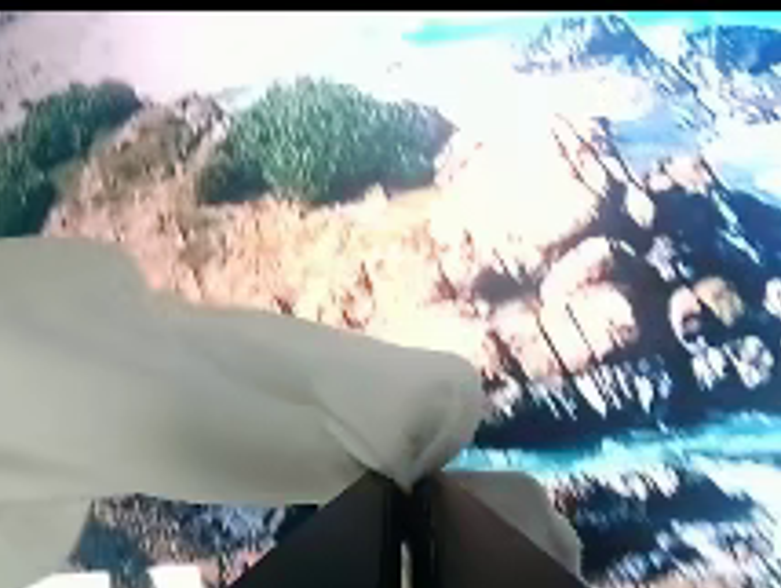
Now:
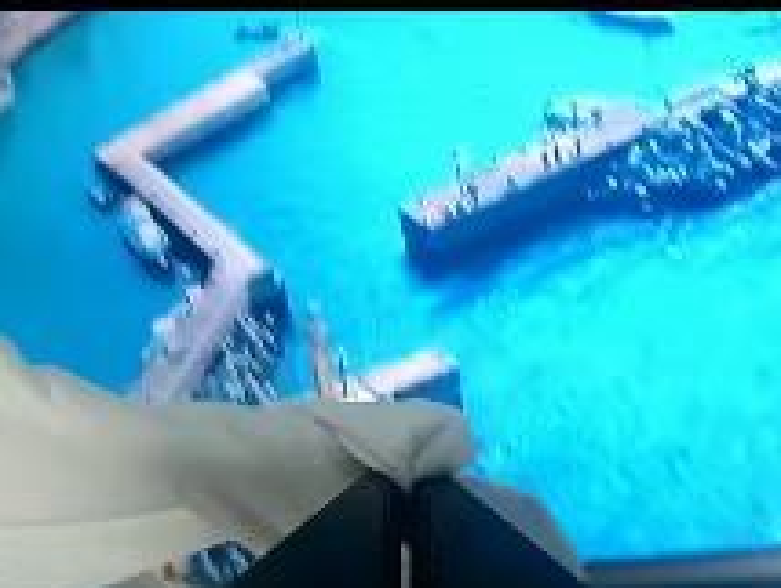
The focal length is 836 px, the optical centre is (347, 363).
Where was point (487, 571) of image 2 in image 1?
on the gripper
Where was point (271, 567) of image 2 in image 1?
on the gripper
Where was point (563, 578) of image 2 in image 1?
on the gripper
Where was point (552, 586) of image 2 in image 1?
on the gripper
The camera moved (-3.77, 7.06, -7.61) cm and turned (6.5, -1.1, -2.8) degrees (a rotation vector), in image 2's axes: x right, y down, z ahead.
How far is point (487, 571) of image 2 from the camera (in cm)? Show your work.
Match in image 1: it moves with the camera, so can't triangulate
Estimated depth ~ 11.3 cm
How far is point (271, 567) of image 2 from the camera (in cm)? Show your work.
Match in image 1: it moves with the camera, so can't triangulate
Estimated depth ~ 11.4 cm
